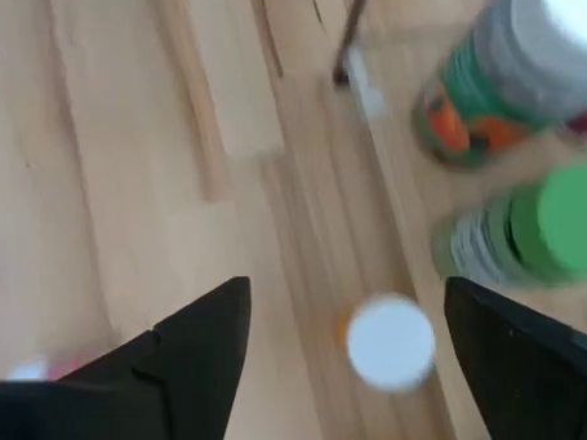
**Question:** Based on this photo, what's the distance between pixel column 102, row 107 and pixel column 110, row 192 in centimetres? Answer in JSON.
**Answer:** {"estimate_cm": 6.0}

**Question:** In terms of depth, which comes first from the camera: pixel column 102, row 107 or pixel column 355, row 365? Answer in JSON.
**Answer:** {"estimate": "pixel column 355, row 365"}

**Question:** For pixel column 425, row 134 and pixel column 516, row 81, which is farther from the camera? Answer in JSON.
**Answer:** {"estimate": "pixel column 425, row 134"}

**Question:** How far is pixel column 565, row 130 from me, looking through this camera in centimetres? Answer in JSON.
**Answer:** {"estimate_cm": 25.0}

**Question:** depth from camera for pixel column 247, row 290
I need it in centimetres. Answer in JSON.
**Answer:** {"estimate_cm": 10.1}

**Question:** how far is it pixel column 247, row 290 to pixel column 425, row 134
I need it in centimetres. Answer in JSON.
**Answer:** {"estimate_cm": 17.5}

